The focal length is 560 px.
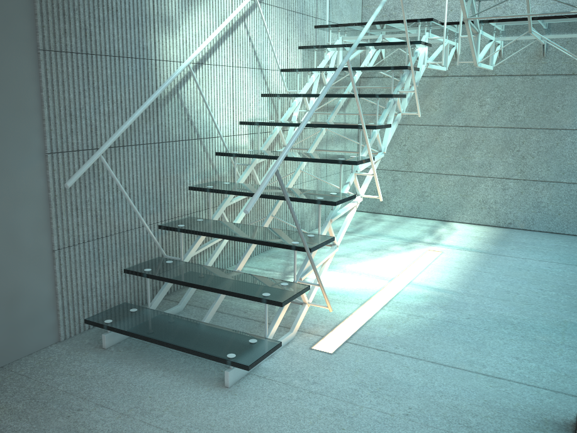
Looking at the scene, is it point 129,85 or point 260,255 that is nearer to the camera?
point 129,85

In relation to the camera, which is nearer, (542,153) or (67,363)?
(67,363)

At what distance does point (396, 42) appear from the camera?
11.1 feet

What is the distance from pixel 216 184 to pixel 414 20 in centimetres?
170

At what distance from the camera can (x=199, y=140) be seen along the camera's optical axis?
120 inches

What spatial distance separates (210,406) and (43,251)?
970 millimetres

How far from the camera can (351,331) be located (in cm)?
253

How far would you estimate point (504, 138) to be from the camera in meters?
4.44

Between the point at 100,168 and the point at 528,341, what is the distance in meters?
2.03

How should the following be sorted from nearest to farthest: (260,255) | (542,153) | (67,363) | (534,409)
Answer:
(534,409) < (67,363) < (260,255) < (542,153)

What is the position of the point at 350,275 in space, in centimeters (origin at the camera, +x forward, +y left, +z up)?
(331, -37, -35)

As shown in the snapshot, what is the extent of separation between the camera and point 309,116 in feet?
6.88

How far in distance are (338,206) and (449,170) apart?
2.29m

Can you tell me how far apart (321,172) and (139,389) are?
274 cm

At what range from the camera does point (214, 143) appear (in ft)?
10.5

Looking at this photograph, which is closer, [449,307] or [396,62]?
[449,307]

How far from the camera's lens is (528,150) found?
437 cm

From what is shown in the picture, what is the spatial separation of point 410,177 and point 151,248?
108 inches

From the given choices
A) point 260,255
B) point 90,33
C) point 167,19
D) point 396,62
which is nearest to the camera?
point 90,33

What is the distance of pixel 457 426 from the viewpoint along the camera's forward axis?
1.81 metres

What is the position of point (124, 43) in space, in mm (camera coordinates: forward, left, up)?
(2513, 746, 785)

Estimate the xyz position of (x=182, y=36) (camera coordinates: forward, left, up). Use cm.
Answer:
(286, 55, 93)

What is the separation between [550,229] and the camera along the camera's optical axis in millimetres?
4393
